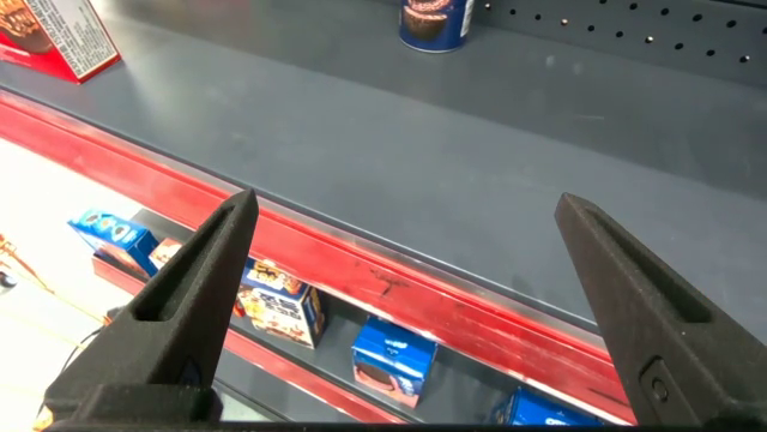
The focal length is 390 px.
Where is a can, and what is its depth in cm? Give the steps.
Pixel: (435, 19)
Opposite edges: (399, 26), (469, 26)
Size in pixels = 469 - 399 = 70 px
True size ≈ 6.4 cm
Distance from the camera = focal length · true size / size in pixels = 390 · 6.4 / 70 = 35.7 cm
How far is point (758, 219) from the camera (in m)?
0.268
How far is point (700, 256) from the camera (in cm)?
24.9
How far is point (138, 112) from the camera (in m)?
0.313
